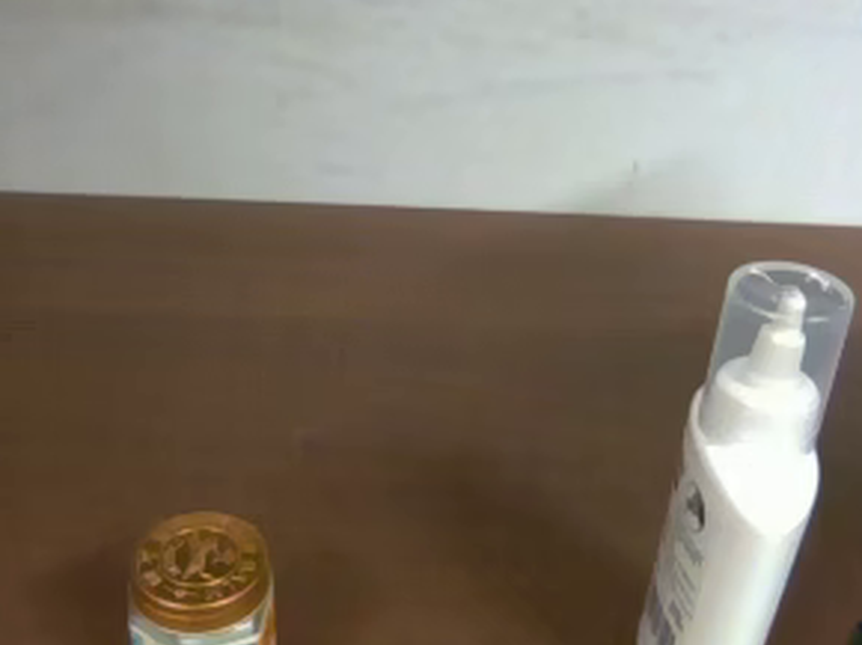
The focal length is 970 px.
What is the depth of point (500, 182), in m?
0.631
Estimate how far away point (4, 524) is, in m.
0.362
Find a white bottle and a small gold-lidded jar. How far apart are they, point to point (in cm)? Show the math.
White bottle: at (735, 515), depth ~ 23.8 cm
Small gold-lidded jar: at (200, 619), depth ~ 26.4 cm
Gap in the image plane ~ 14.1 cm
Depth gap = 26.4 - 23.8 = 2.6 cm
Total distance = sqrt(gap in the image plane**2 + depth gap**2) = sqrt(14.1**2 + 2.6**2) = 14.3 cm
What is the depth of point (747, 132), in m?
0.607
